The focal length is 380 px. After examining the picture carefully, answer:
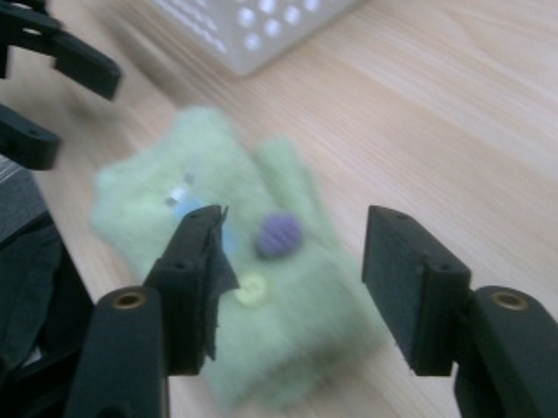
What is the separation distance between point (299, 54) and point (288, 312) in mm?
170

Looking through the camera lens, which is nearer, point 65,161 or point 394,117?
point 394,117

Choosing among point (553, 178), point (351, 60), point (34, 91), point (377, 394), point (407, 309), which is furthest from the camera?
point (34, 91)

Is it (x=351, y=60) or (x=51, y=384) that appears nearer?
(x=51, y=384)

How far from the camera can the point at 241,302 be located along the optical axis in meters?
0.145

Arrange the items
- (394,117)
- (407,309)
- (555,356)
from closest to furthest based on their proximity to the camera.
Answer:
(555,356) < (407,309) < (394,117)

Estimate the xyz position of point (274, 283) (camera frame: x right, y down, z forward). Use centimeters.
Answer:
(-0.2, 2.9, 14.6)

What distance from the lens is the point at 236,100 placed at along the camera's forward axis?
9.14 inches

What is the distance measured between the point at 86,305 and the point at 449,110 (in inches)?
10.20

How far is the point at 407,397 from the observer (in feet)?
0.443

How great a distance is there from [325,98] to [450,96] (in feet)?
0.214

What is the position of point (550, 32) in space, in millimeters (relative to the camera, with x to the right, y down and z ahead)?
(145, -95, 210)

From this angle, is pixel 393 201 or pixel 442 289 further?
pixel 393 201

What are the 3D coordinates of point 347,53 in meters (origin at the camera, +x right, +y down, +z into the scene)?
(0.042, -0.095, 0.233)

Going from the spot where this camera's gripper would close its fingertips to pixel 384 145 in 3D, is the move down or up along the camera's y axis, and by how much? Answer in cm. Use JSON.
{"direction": "up", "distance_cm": 3.8}

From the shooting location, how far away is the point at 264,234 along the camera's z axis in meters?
0.156

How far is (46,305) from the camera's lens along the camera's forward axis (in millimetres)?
270

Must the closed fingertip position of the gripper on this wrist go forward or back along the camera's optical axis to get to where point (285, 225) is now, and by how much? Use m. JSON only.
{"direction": "forward", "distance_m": 0.044}

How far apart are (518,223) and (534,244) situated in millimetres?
10

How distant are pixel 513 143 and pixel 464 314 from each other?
0.139 m

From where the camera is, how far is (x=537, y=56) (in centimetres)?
20.3

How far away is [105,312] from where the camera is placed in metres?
0.063

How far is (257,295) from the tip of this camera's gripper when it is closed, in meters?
0.043

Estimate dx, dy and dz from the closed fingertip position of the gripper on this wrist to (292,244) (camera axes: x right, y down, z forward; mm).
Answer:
(2, 8, 41)

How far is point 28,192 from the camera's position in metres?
1.078

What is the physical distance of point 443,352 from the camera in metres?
0.075
